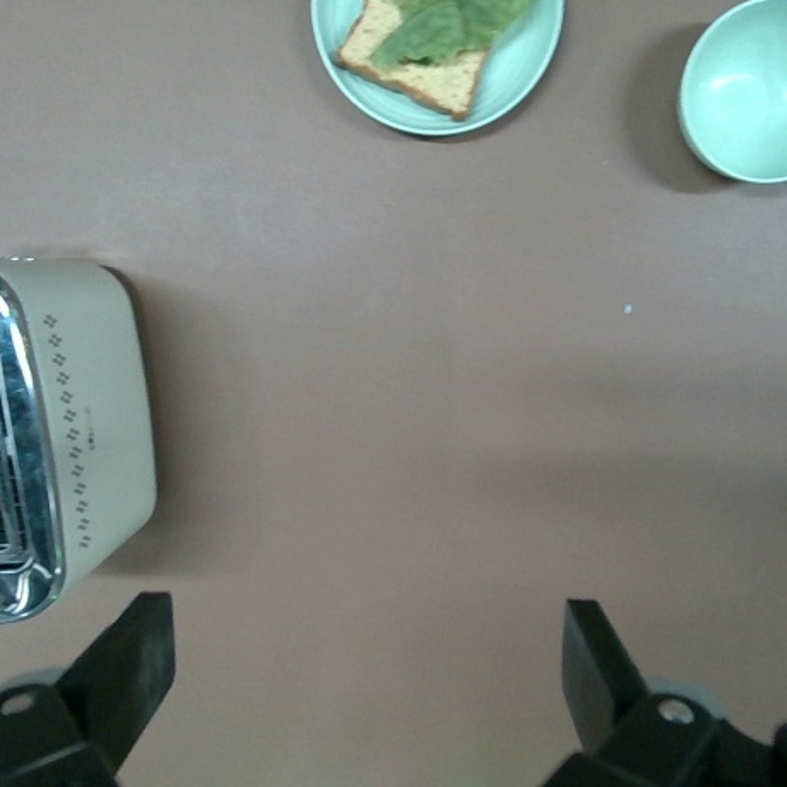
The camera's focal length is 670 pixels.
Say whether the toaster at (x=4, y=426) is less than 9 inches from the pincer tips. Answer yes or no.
no
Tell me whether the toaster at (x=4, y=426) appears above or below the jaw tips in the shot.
above
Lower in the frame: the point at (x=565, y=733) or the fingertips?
the point at (x=565, y=733)
